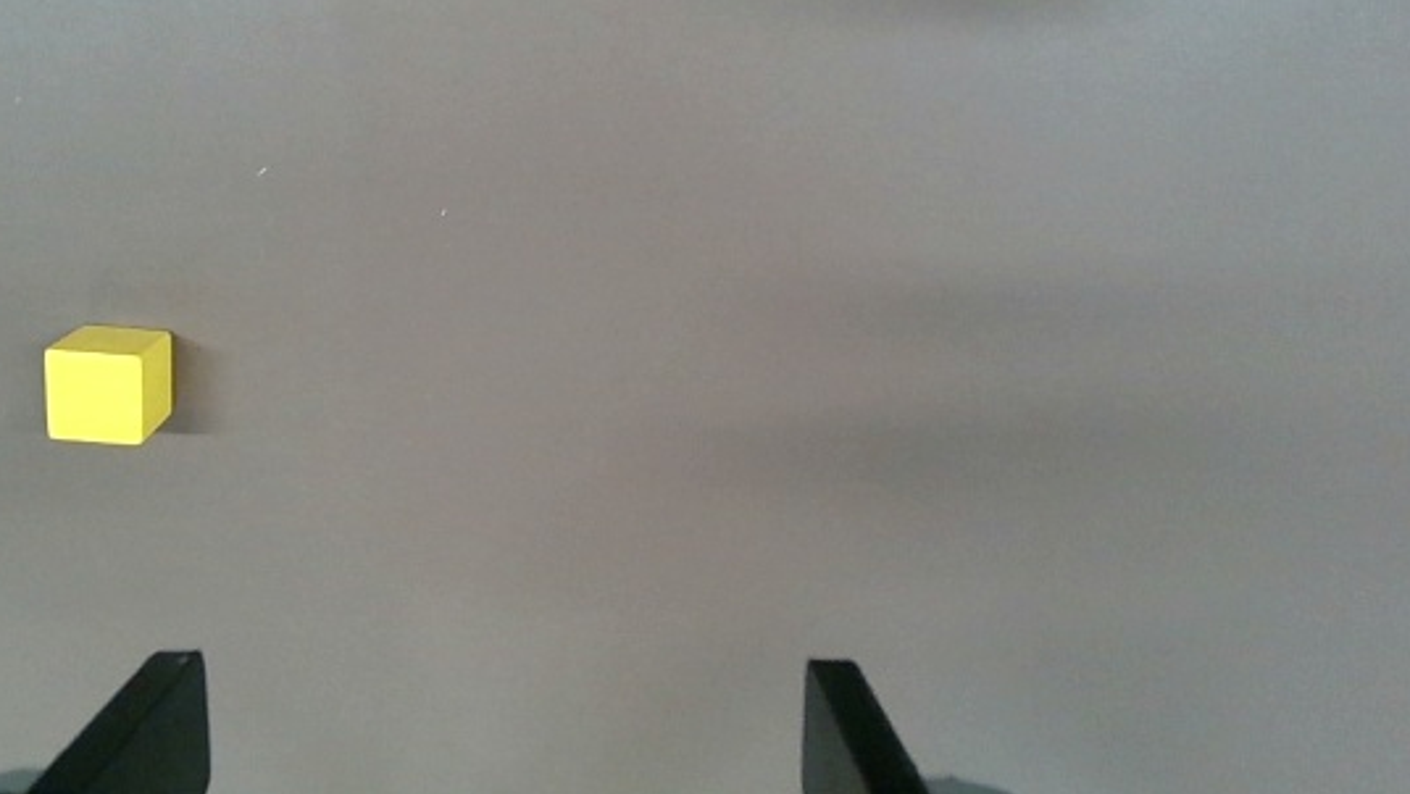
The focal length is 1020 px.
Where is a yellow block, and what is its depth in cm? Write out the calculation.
Position in the image: (106, 374)
Opposite edges: (109, 327), (109, 443)
Size in pixels = 443 − 327 = 116 px
Actual size ≈ 6.5 cm
Distance from the camera = focal length × actual size / size in pixels = 1020 × 6.5 / 116 = 57.2 cm
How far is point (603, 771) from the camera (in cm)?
65.0
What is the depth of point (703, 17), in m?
0.534
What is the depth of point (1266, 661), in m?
0.644
